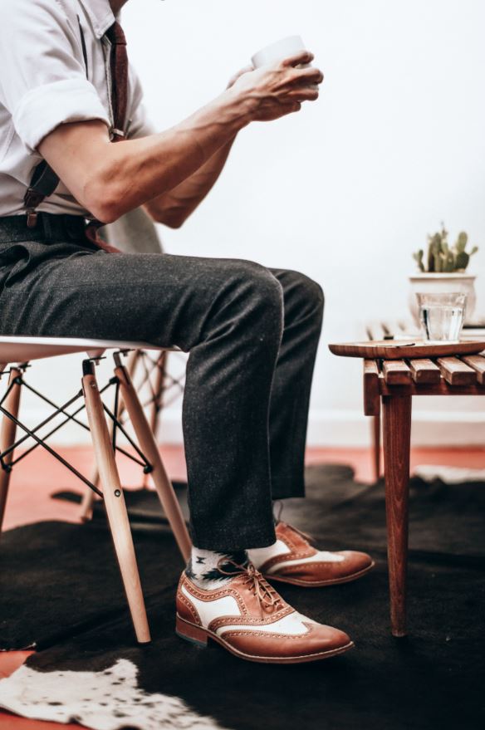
* **the white ceramic planter pot at (443,288) observed depth:** 2.20 m
* **the drinking glass of water at (442,316) depth from viewpoint:** 1.95 m
* **depth to the brown and white wingtip shoe at (253,622):** 1.83 m
* **camera range to the patterned ankle sock at (213,567):** 1.88 m
* **range to the point at (31,339):** 1.87 m
* **the point at (207,508) camera distance:** 1.83 m
* **the point at (15,624) distance to camera:** 2.02 m
